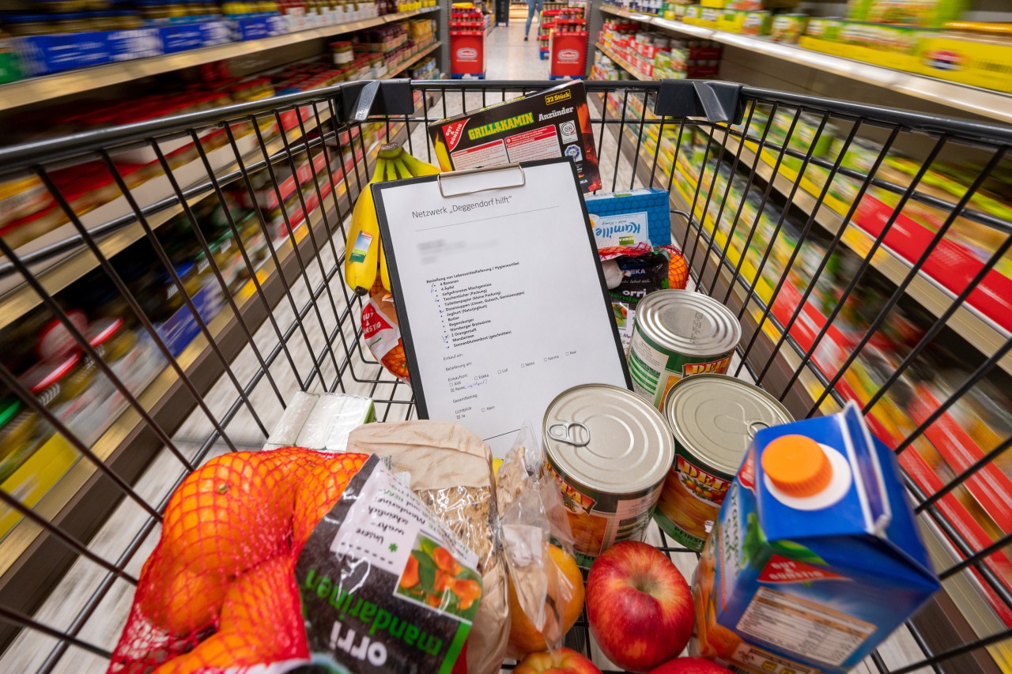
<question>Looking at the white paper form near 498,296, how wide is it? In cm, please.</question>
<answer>approx. 19.5 centimeters</answer>
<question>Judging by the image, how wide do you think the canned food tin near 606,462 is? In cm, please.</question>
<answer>approx. 9.5 centimeters</answer>
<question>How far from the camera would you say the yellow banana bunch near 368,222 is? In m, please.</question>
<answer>approx. 0.573 meters</answer>
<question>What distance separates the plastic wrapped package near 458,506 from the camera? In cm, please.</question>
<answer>approx. 40.2 centimeters</answer>
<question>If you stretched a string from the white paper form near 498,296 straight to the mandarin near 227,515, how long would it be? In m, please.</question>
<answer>approx. 0.298 meters</answer>
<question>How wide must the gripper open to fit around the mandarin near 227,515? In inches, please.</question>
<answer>approx. 2.5 inches</answer>
